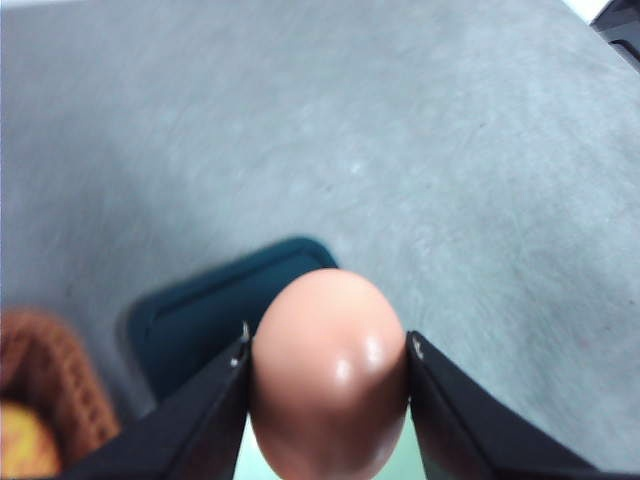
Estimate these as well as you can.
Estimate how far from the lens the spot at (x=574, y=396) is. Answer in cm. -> 39.3
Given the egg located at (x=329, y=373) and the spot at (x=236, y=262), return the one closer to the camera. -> egg located at (x=329, y=373)
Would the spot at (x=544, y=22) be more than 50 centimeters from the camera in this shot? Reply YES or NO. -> YES
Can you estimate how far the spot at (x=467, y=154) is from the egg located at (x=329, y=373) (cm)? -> 45.0
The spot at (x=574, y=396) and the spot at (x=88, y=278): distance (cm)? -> 40.3
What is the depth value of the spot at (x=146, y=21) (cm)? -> 46.9
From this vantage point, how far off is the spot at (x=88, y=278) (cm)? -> 32.6
